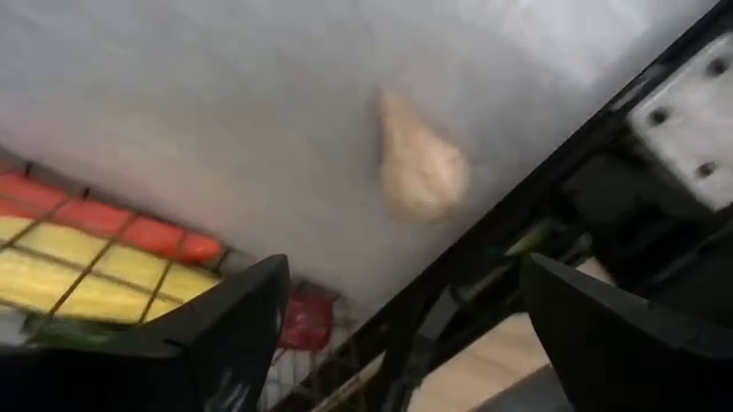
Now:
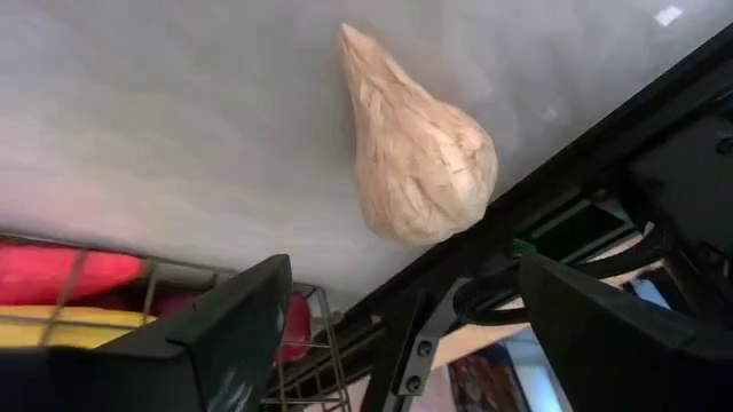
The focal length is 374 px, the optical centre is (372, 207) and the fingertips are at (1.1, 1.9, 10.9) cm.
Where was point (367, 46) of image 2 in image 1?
[396, 104]
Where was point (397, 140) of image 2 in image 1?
[409, 151]
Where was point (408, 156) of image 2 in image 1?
[414, 159]
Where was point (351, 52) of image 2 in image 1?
[387, 106]
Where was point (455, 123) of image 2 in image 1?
[443, 145]
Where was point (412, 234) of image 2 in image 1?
[415, 204]
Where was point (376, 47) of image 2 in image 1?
[401, 105]
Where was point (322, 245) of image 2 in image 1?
[352, 250]
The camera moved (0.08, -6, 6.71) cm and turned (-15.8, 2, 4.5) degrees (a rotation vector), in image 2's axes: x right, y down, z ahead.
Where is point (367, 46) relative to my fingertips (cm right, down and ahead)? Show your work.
In image 1: (396, 104)
Lens distortion: small
With the camera's turn undone = (396, 104) rotated by (15.8, -2, -4.5) degrees = (371, -20)
Disparity in y = -20 - 46 = -66 px
Pixels from centre = -20 - 207 = -227 px
Depth = (focal length * move down - pixels from centre * move ahead) / disparity = (374 * (-6) - (-227) * 6.71) / (-66) = (-2244 - (-1523.17)) / (-66) = -720.83 / (-66) = 10.9 cm
Right of the camera = (x - centre x) * depth / focal length = (367 - 372) * 10.9 / 374 = -0.1 cm
Down from the camera = (y - centre y) * depth / focal length = (46 - 207) * 10.9 / 374 = -4.7 cm
Offset = (right, down, depth) - fingertips = (-0.1, -4.7, 10.9) - (1.1, 1.9, 10.9) = (-1.2, -6.6, 0.0) cm
Between the fingers? no
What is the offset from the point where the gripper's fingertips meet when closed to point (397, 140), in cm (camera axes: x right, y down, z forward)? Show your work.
In image 1: (409, 151)
Lens distortion: small
With the camera's turn undone = (409, 151) rotated by (15.8, -2, -4.5) degrees = (389, 36)
Disparity in y = 36 - 140 = -104 px
Pixels from centre = 36 - 207 = -171 px
Depth = (focal length * move down - pixels from centre * move ahead) / disparity = (374 * (-6) - (-171) * 6.71) / (-104) = (-2244 - (-1147.41)) / (-104) = -1096.59 / (-104) = 10.5 cm
Right of the camera = (x - centre x) * depth / focal length = (397 - 372) * 10.5 / 374 = 0.7 cm
Down from the camera = (y - centre y) * depth / focal length = (140 - 207) * 10.5 / 374 = -1.9 cm
Offset = (right, down, depth) - fingertips = (0.7, -1.9, 10.5) - (1.1, 1.9, 10.9) = (-0.4, -3.8, -0.4) cm
Between the fingers? no
